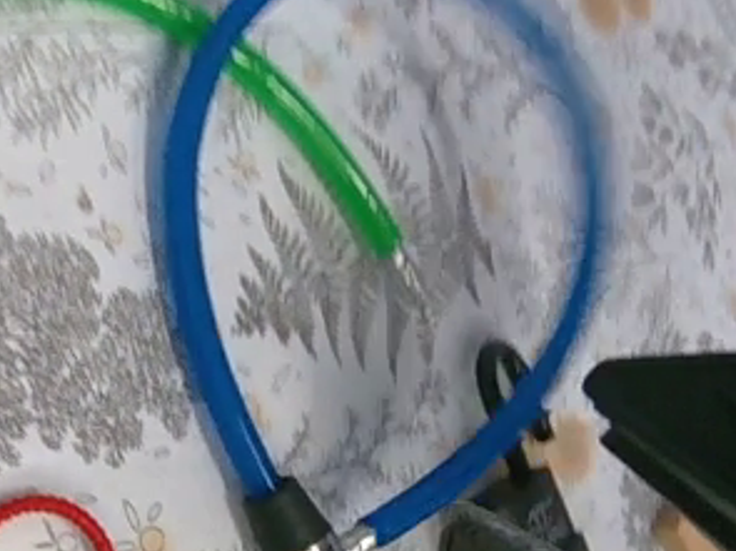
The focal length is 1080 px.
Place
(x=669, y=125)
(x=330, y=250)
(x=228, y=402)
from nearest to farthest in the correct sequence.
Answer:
(x=228, y=402), (x=330, y=250), (x=669, y=125)

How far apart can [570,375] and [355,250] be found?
0.472 feet

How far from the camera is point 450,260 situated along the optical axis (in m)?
0.470

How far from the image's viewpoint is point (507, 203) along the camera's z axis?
509 mm

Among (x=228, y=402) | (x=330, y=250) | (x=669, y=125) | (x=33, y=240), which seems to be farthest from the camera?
(x=669, y=125)

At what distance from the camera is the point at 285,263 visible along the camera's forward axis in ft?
1.304

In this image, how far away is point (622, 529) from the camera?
52.4 cm

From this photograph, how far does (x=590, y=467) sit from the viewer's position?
51.4 centimetres

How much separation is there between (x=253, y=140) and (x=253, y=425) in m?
0.109

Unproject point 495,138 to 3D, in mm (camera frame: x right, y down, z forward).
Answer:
(53, -60, 513)

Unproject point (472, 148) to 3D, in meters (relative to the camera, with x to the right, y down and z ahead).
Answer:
(0.042, -0.054, 0.498)

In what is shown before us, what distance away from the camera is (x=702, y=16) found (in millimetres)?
692

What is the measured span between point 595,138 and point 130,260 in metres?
0.300

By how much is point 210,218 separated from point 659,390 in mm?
153

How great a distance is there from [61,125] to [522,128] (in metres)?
0.255

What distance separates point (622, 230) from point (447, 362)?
16.4 centimetres

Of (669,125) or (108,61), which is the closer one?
(108,61)

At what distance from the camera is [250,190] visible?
0.392 m

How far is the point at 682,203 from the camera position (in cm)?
63.1

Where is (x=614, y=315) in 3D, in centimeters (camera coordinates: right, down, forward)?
(11.4, 2.1, 55.8)

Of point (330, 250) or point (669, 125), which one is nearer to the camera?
point (330, 250)

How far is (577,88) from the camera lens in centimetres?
57.4
